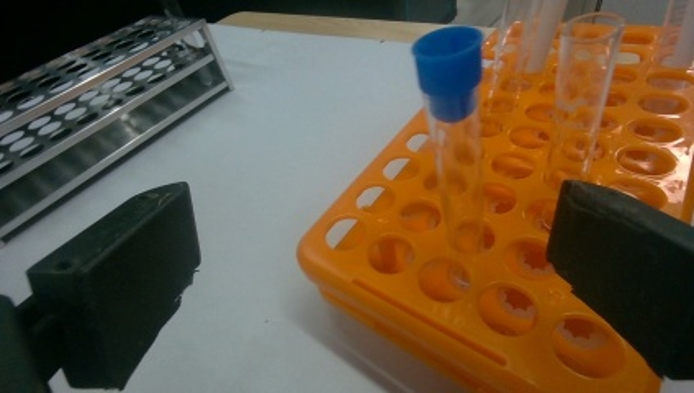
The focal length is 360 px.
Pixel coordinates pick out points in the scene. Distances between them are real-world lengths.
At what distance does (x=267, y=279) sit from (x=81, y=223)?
17.4 centimetres

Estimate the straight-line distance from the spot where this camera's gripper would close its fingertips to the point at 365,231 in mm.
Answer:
39

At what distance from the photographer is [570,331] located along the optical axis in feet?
0.366

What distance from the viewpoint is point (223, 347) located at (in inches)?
7.02

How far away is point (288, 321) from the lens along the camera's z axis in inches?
7.17

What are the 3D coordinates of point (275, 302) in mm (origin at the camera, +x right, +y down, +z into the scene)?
(-38, 56, 192)

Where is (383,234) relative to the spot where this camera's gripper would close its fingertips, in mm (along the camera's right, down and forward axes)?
(7, 7, 35)

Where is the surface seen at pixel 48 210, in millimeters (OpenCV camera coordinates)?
(-244, 11, 289)

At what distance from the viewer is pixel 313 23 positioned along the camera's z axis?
53.8 cm

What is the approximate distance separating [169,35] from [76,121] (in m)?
0.109

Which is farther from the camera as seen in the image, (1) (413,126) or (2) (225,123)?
(2) (225,123)

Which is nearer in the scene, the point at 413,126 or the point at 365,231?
the point at 365,231

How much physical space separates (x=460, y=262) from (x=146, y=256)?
0.104 meters

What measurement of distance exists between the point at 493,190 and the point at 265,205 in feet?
0.494

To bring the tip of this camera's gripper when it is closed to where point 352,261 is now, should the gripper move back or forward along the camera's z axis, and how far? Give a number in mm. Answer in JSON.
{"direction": "forward", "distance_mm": 29}

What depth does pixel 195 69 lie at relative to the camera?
1.146ft

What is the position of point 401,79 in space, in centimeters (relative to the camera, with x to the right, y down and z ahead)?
(5.2, -11.0, 33.1)

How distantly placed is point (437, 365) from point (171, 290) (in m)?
0.108

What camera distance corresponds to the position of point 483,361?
0.108 metres

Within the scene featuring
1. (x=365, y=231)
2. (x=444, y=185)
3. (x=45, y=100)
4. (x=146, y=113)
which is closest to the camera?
(x=444, y=185)

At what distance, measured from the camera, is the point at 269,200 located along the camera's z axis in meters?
0.249

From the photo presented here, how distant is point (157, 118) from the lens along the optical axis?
0.335 metres

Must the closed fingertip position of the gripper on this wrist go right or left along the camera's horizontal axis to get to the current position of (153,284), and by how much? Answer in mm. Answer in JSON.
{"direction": "left", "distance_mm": 47}

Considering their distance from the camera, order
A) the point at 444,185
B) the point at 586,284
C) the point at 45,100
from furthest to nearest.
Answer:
1. the point at 45,100
2. the point at 444,185
3. the point at 586,284

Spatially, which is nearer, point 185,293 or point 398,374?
point 398,374

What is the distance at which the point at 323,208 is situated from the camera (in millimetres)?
234

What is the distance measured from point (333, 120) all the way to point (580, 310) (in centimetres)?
23.4
